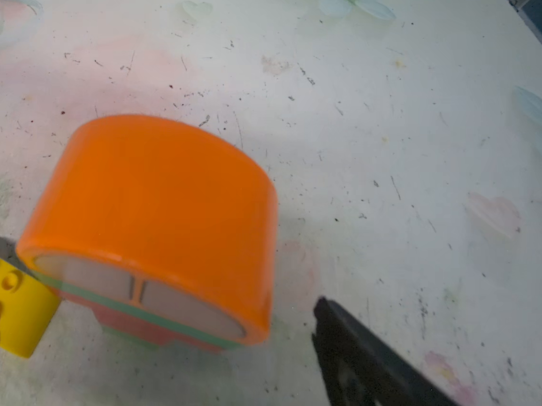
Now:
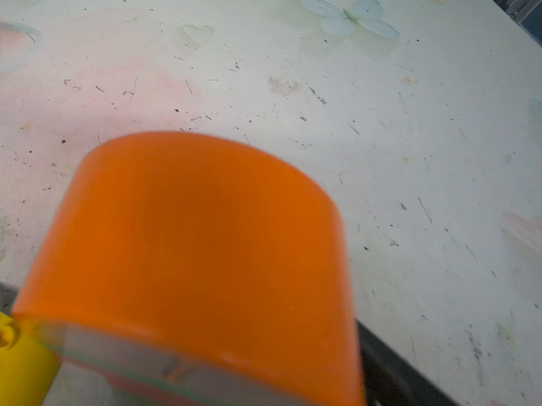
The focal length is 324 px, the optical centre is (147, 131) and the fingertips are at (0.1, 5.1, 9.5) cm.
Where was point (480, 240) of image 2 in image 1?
[442, 216]
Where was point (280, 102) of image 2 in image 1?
[270, 81]
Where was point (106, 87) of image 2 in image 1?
[104, 61]
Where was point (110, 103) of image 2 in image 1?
[107, 77]
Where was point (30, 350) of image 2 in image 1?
[32, 289]
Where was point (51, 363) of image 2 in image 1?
[50, 302]
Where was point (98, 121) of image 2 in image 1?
[96, 94]
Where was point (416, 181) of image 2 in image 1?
[392, 160]
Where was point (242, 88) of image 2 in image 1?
[235, 66]
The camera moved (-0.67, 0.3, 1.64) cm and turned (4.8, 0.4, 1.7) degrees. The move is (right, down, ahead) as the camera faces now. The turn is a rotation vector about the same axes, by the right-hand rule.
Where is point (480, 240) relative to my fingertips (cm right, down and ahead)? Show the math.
Same point in image 1: (442, 216)
Lens distortion: small
Without the rotation = (442, 216) rotated by (-4.8, -0.4, -1.7) degrees = (448, 236)
Disparity in x = 448 - 480 = -32 px
Pixels from centre = 448 - 147 = 301 px
Depth = (focal length · move right - pixels from centre · move ahead) / disparity = (324 · (-0.67) - 301 · 1.64) / (-32) = (-217.08 - 493.64) / (-32) = -710.72 / (-32) = 22.2 cm
Right of the camera ≈ 22.8 cm
Down from the camera ≈ 6.9 cm
From the fingertips = (right, down, depth) - fingertips = (22.8, 6.9, 22.2) - (0.1, 5.1, 9.5) = (22.7, 1.8, 12.7) cm
Between the fingers? no
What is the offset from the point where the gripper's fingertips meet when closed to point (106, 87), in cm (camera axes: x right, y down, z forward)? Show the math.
Same point in image 1: (104, 61)
Lens distortion: small
Without the rotation = (104, 61) rotated by (-4.8, -0.4, -1.7) degrees = (101, 90)
Disparity in x = 101 - 106 = -5 px, too small to triangulate
Depth ≈ 29.1 cm
Right of the camera ≈ -3.8 cm
Down from the camera ≈ -3.7 cm
From the fingertips = (right, down, depth) - fingertips = (-3.8, -3.7, 29.1) - (0.1, 5.1, 9.5) = (-3.9, -8.8, 19.6) cm
Between the fingers? no
